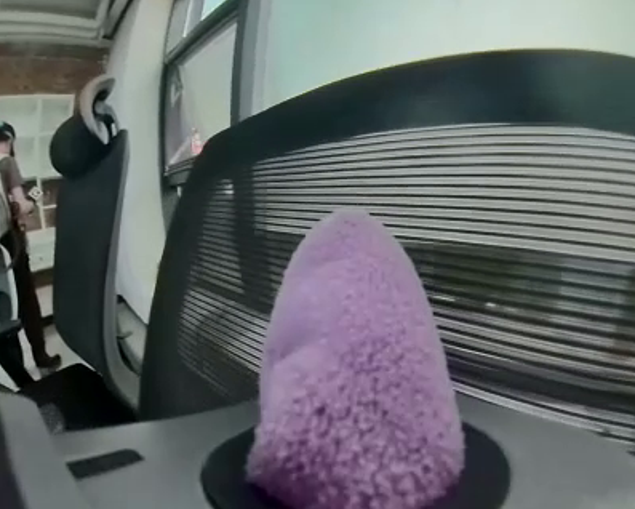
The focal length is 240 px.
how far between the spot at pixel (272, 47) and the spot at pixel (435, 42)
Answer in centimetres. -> I get 71.8 cm.
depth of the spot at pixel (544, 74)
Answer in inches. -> I'd say 2.6 in.
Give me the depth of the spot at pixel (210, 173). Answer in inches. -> 8.6 in, roughly.
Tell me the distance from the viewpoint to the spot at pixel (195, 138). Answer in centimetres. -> I'd estimate 158.9 cm.
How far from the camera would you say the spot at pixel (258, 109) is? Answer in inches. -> Estimated at 37.7 in.
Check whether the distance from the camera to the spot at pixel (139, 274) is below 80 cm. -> No
